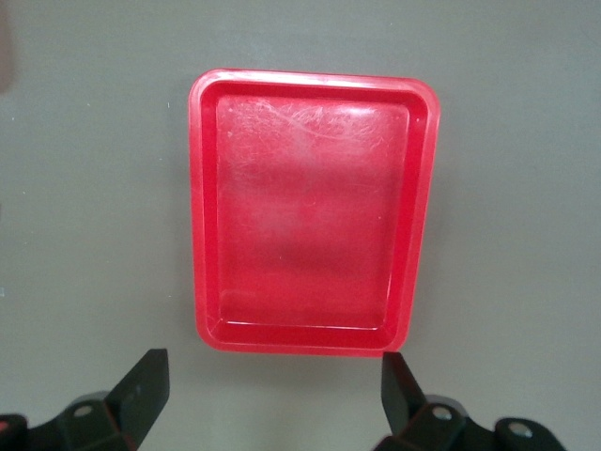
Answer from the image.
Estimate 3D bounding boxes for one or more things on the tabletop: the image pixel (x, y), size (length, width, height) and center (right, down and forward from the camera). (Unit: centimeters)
- red plastic tray: [310, 192], [32.6, 26.2, 3.1], [0.9, -0.1, 42.8] cm

